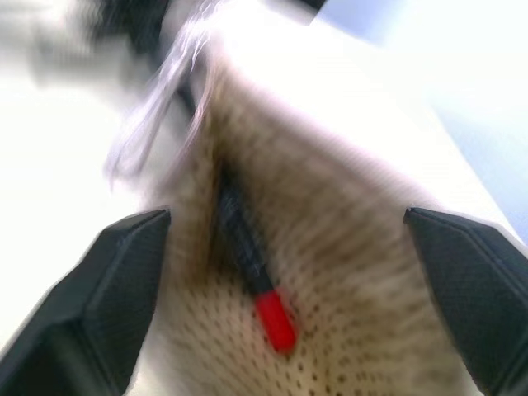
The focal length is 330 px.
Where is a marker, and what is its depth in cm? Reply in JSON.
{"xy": [250, 257], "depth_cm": 17.1}
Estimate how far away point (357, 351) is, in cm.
14.2
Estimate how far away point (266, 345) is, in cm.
16.0
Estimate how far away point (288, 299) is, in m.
0.166
